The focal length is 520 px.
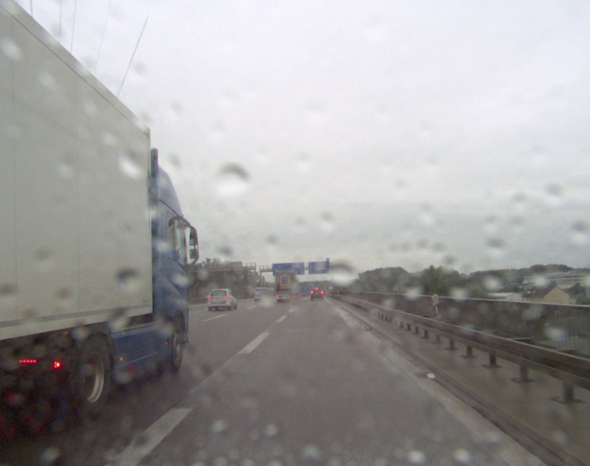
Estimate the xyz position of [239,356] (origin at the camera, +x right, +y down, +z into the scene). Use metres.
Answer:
(-1.31, 2.85, 12.05)

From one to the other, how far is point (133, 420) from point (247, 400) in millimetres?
1652

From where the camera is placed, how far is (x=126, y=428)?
19.1ft

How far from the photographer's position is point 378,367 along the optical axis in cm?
981

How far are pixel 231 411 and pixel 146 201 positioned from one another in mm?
3680

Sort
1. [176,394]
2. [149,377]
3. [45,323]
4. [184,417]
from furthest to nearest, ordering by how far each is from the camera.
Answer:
[149,377], [176,394], [184,417], [45,323]

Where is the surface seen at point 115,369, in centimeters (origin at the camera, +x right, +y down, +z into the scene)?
(-233, 176, 672)

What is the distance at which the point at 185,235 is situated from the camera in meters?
9.90

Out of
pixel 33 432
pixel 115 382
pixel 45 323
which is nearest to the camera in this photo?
pixel 33 432

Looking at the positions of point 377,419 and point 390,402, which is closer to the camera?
point 377,419

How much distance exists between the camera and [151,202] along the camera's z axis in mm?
8789

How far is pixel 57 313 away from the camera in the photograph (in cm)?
516

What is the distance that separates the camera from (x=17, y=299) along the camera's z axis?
4.38m

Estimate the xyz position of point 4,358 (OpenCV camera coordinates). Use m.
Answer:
(-2.09, 0.89, 3.74)

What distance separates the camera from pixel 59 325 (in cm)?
524

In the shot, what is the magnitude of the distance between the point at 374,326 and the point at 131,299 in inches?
505

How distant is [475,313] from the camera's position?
12543 mm

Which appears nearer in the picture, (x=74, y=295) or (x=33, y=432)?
(x=33, y=432)

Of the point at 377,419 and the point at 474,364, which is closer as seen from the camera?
the point at 377,419

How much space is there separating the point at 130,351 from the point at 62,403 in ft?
7.58

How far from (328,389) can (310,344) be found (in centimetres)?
671

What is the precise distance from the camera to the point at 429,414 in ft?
19.7

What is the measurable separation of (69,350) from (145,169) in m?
4.01
